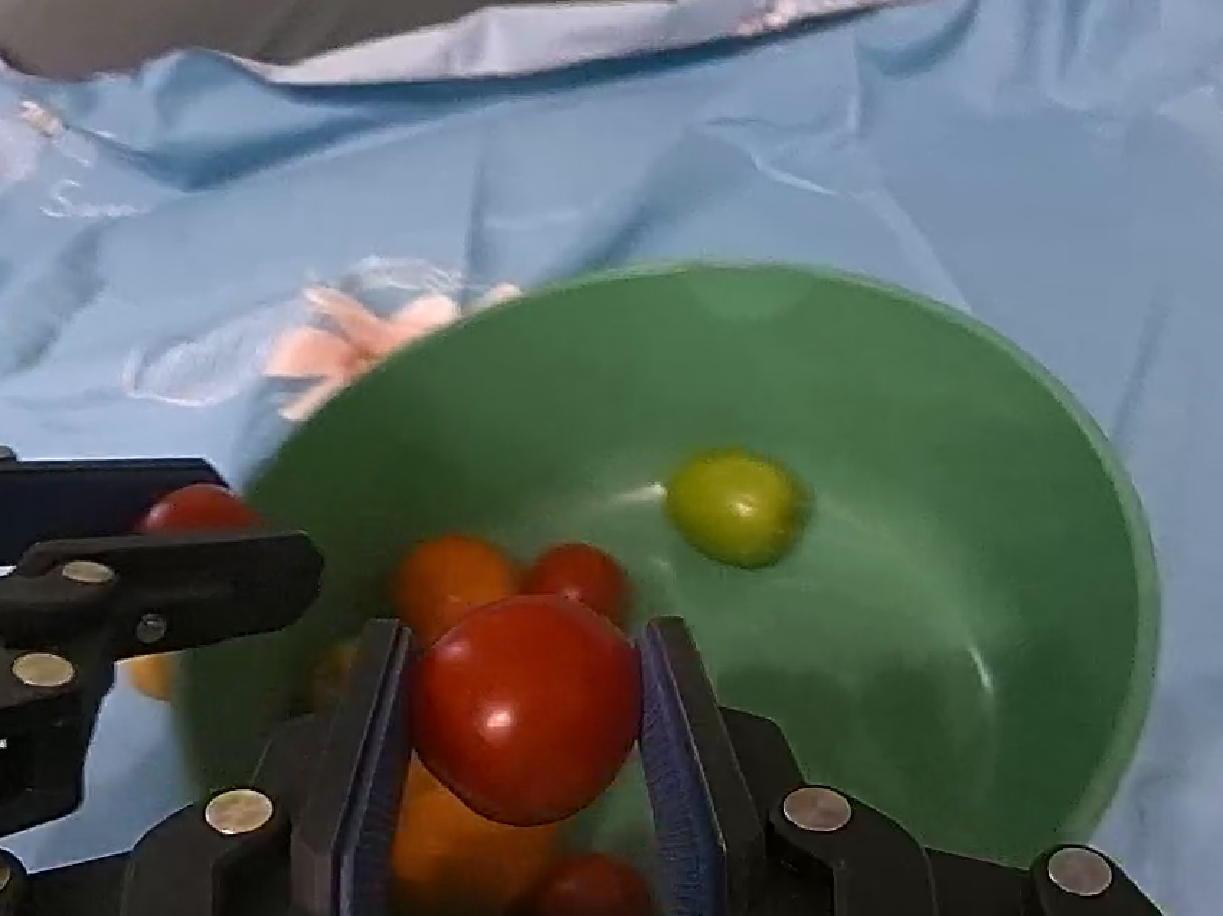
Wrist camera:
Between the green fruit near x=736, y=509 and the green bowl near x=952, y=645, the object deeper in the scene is the green fruit.
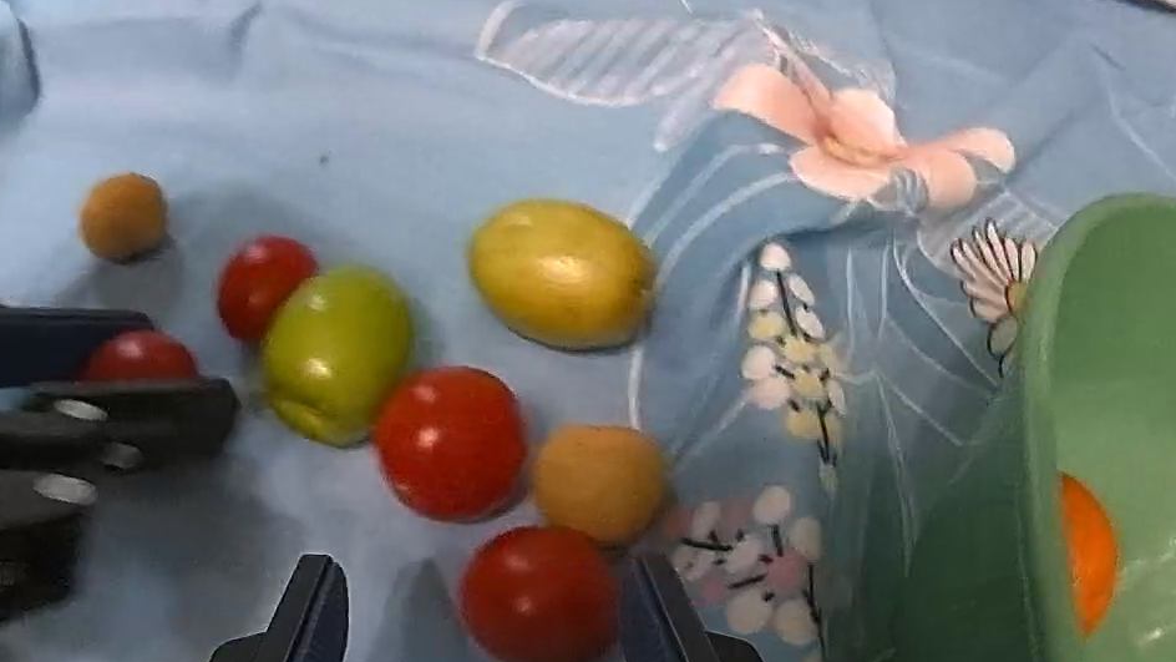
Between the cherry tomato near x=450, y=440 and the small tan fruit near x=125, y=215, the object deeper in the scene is the small tan fruit.
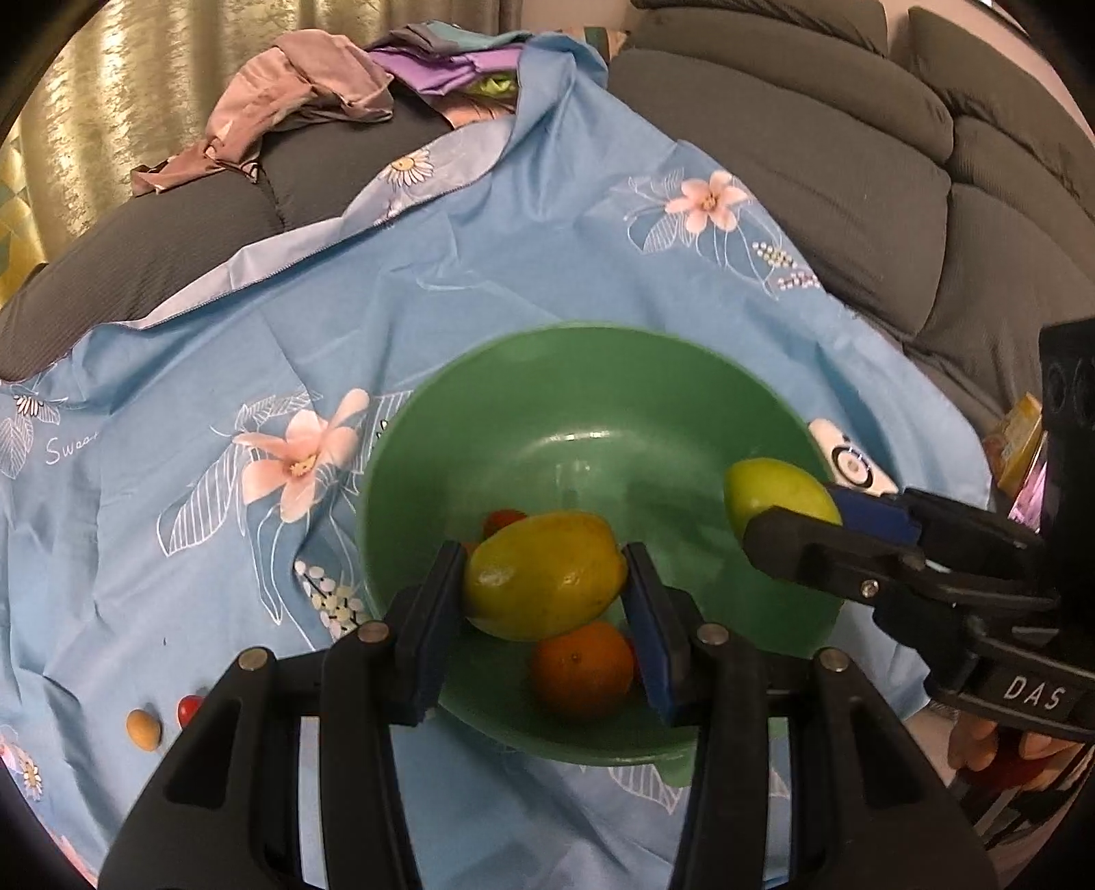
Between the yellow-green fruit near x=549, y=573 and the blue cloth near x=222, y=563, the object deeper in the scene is the blue cloth.
